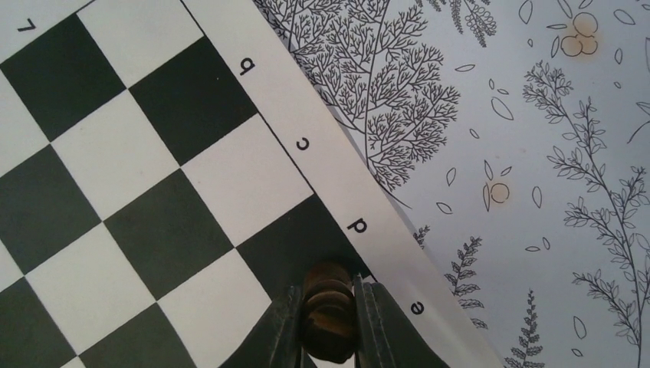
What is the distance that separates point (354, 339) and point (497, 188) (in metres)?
0.090

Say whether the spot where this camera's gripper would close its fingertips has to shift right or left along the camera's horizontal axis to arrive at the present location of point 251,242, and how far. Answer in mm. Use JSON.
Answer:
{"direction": "left", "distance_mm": 30}

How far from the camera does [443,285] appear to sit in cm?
12.2

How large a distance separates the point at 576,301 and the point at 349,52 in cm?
12.7

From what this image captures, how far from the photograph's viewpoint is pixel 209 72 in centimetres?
12.5

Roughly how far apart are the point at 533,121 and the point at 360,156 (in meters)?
0.067

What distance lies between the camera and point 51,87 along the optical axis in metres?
0.127

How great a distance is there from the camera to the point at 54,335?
125mm

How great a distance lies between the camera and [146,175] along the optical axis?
12.5 cm

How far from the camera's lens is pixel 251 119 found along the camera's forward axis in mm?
125

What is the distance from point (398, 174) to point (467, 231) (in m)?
0.034

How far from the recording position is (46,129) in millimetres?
127

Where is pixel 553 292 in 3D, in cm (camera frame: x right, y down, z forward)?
(8.5, 4.0, 12.2)

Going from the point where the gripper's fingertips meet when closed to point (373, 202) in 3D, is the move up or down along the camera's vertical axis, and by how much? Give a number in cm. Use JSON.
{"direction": "up", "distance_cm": 2.8}

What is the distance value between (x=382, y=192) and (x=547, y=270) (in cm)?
6.9

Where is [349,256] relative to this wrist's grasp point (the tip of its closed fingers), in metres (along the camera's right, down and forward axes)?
(0.007, -0.008, 0.027)

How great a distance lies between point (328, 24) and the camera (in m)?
0.126

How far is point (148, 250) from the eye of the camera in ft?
0.409

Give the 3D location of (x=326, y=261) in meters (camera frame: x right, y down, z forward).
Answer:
(0.000, 0.028, 0.122)

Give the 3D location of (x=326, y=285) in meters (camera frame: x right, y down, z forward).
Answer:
(0.000, 0.027, 0.090)

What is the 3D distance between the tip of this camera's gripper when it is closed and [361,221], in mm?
36

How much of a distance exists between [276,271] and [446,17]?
0.116 metres
